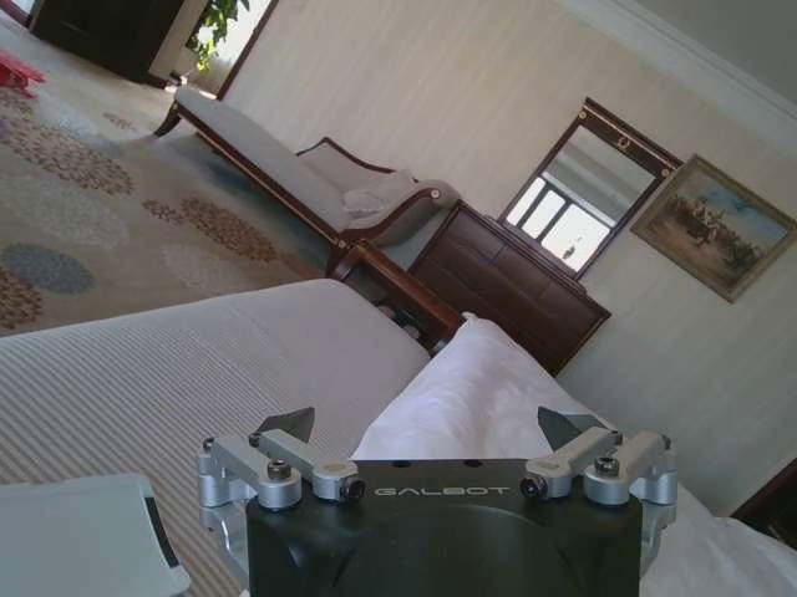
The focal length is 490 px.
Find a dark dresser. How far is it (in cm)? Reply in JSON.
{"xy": [475, 264], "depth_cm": 308.2}
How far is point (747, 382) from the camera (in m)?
3.190
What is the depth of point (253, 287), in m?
2.254
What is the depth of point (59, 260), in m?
1.530
